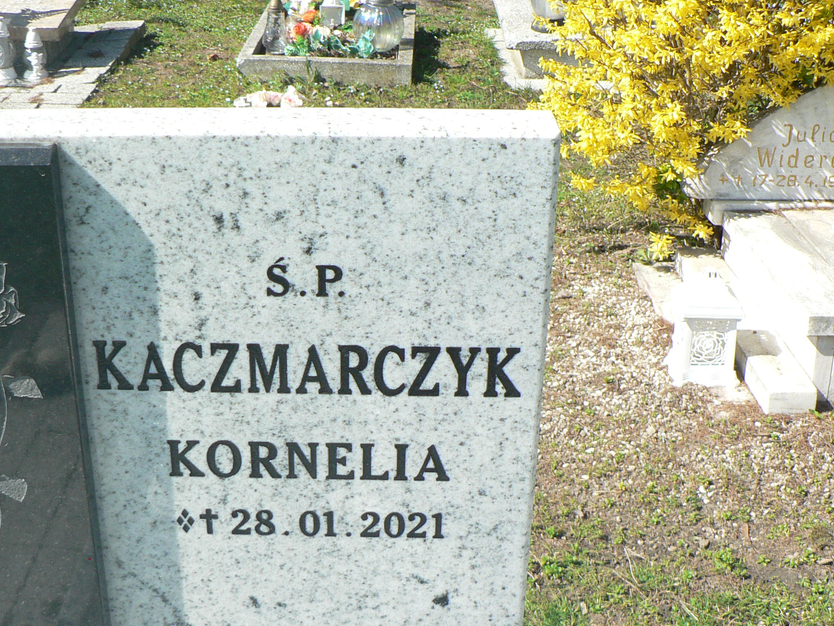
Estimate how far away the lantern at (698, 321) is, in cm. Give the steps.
Endpoints: (711, 269), (703, 385)
True size ~ 25.0 cm
Apparent size = sqrt((711 - 703)**2 + (385 - 269)**2) = 116 px
Focal length ~ 1230 px
Distance from the camera = focal length * true size / apparent size = 1230 * 25.0 / 116 = 265.1 cm
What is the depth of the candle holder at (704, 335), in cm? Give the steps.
Endpoints: (711, 269), (703, 385)
True size ~ 25.1 cm
Apparent size = sqrt((711 - 703)**2 + (385 - 269)**2) = 116 px
Distance from the camera = focal length * true size / apparent size = 1230 * 25.1 / 116 = 266.1 cm
